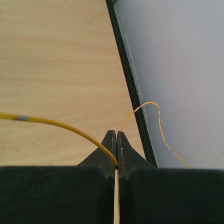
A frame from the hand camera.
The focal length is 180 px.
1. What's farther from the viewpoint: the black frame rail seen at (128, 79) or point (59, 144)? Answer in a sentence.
Of the two, the black frame rail seen at (128, 79) and point (59, 144), the farther is the black frame rail seen at (128, 79).
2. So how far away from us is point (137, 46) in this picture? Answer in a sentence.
The estimated depth of point (137, 46) from the camera is 54.2 cm.
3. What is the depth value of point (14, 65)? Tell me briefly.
The depth of point (14, 65) is 35.5 cm.
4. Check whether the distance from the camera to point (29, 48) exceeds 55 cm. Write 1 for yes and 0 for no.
0
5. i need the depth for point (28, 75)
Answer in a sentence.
Seen from the camera, point (28, 75) lies at a depth of 36.4 cm.
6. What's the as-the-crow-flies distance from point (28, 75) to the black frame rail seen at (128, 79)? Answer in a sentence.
Point (28, 75) and the black frame rail seen at (128, 79) are 26.5 cm apart.
